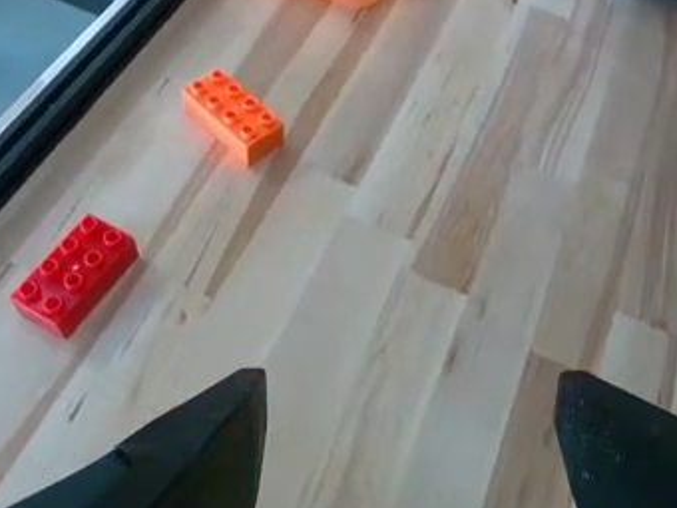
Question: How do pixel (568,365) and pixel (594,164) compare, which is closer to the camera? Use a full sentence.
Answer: Between pixel (568,365) and pixel (594,164), the one closer to the camera is pixel (568,365).

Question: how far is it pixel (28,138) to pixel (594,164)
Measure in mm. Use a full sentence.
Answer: The Euclidean distance from pixel (28,138) to pixel (594,164) measures 367 mm.

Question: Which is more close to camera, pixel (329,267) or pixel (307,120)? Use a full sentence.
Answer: Out of pixel (329,267) and pixel (307,120), closest to the camera is pixel (329,267).

